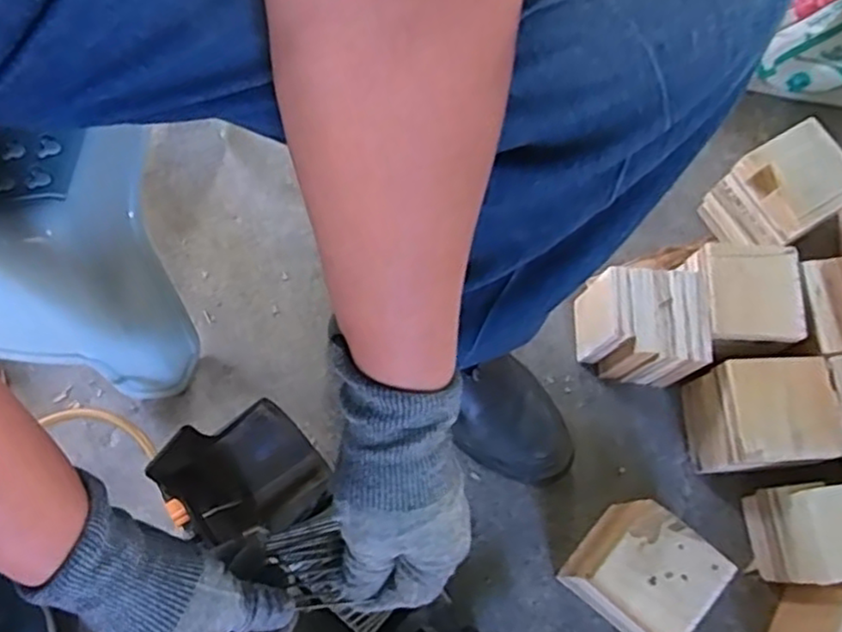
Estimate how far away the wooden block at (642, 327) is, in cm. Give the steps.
Edges: (573, 326), (710, 326)
Physical span ≈ 13.5 cm
Span in pixels = 710 - 573 = 137 px
Focal length ≈ 690 px
Depth = focal length * physical span / span in pixels = 690 * 13.5 / 137 = 68.0 cm
